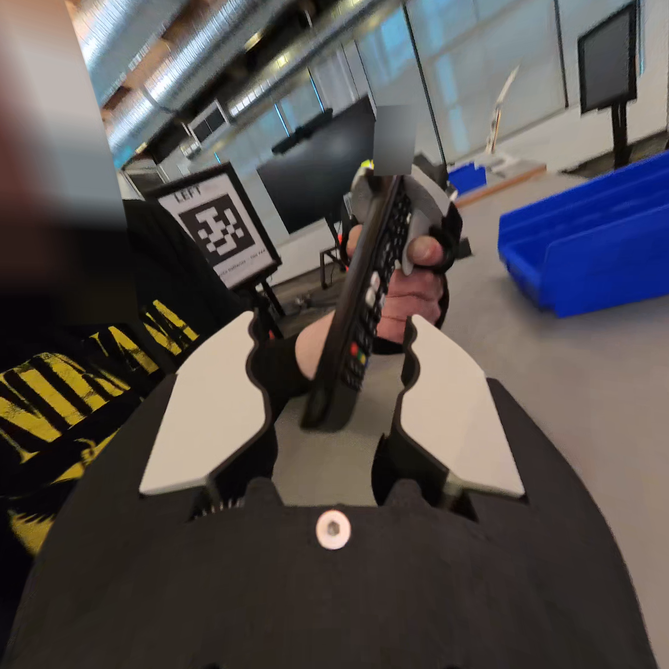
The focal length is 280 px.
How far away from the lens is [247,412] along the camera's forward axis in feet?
0.249

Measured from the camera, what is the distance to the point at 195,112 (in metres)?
4.389

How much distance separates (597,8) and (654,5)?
20.12 inches

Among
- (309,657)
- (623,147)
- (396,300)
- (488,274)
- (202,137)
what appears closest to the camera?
(309,657)

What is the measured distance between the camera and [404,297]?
23.2 cm

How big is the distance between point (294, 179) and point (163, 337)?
12.897ft

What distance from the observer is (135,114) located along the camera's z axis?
3.170 m

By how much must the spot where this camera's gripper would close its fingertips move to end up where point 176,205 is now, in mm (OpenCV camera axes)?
(-398, -318, 565)

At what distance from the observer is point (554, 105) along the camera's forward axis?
3707 millimetres

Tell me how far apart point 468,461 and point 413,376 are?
0.032m

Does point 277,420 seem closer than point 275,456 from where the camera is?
No

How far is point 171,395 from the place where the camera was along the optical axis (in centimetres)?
8.1

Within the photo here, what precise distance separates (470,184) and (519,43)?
3.569m

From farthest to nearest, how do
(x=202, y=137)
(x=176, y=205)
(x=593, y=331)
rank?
(x=202, y=137) > (x=176, y=205) > (x=593, y=331)

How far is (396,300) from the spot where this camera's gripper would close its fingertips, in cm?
10.5

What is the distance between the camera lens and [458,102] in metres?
3.968

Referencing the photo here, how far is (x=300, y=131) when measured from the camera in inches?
128.74

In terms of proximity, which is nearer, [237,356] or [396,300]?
[237,356]

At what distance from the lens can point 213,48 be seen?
2.731 meters

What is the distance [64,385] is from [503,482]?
0.363m

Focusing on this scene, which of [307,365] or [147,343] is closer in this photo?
[147,343]

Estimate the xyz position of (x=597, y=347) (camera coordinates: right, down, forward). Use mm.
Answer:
(267, 13, 285)

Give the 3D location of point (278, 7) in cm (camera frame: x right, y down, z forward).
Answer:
(-52.0, -301.6, 259.2)

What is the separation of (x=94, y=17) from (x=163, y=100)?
3.156ft

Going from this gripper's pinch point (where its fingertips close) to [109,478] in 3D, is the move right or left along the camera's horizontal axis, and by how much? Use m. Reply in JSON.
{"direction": "left", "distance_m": 0.048}

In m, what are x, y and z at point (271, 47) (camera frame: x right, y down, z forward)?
(-0.857, -3.936, 3.845)

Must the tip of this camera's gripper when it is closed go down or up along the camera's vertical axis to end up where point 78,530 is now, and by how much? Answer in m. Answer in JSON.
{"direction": "down", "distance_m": 0.045}
